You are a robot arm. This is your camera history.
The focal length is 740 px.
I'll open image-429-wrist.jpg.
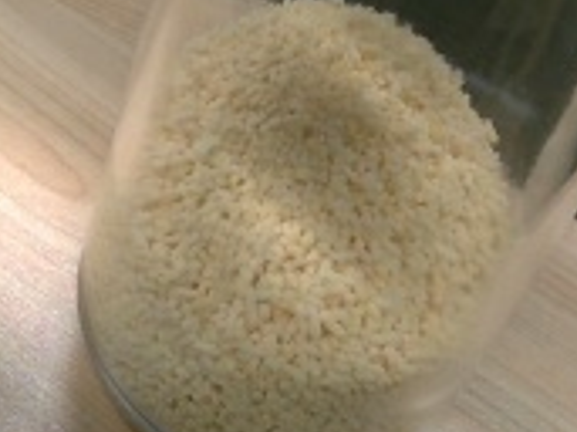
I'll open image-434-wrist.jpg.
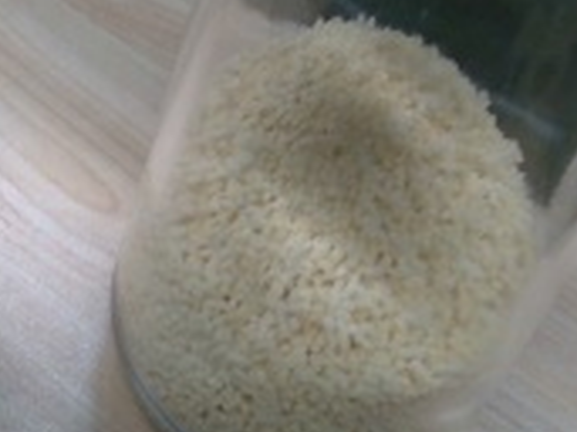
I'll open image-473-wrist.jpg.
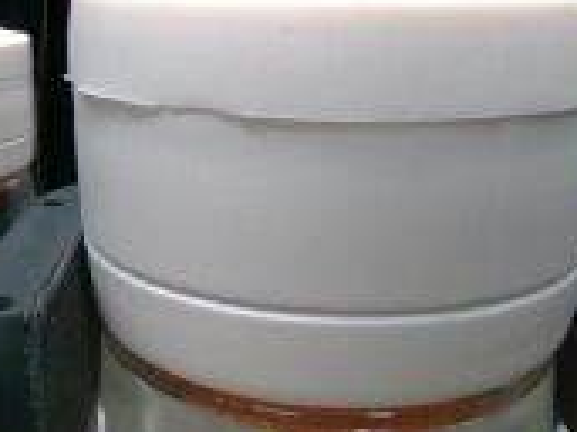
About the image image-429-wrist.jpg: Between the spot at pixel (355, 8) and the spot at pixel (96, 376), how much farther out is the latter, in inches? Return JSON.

{"value_in": 1}

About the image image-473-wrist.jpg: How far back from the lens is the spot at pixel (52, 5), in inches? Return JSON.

{"value_in": 55}

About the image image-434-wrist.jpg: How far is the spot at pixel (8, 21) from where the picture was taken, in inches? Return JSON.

{"value_in": 5}

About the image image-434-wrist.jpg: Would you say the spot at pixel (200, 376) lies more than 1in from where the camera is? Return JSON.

{"value": true}

